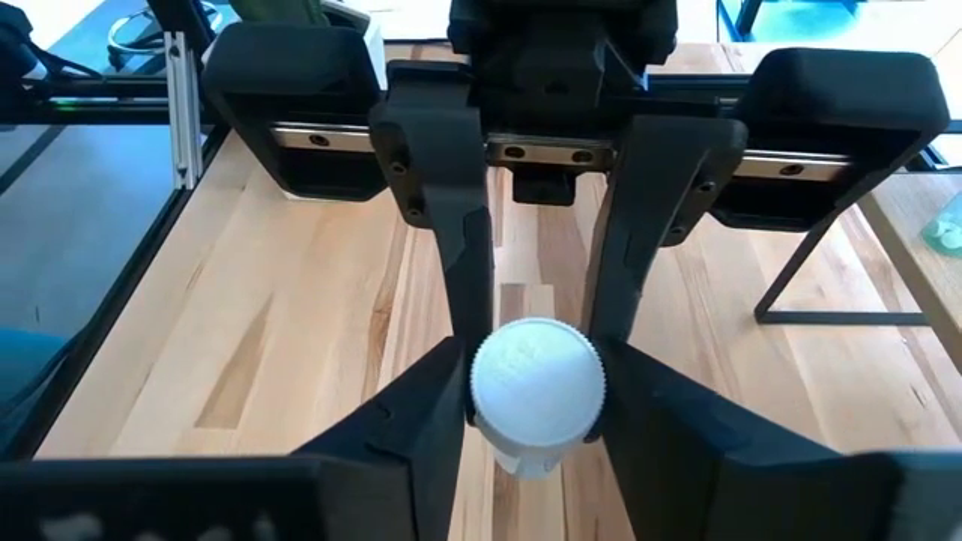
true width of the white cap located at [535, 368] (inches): 1.1
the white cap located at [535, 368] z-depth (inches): 4.0
